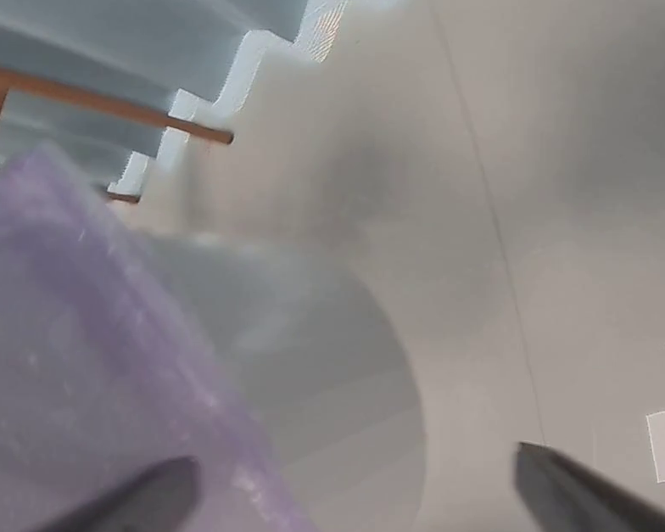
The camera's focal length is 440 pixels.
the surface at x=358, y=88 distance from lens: 56.5 centimetres
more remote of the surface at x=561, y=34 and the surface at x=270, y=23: the surface at x=270, y=23
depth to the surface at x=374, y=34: 55.3 centimetres
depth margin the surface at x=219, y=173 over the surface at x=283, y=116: 9.9 centimetres
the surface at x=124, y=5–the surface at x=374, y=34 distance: 37.3 centimetres
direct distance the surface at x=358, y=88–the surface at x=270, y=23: 16.6 centimetres
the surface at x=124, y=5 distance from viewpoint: 55.5 centimetres
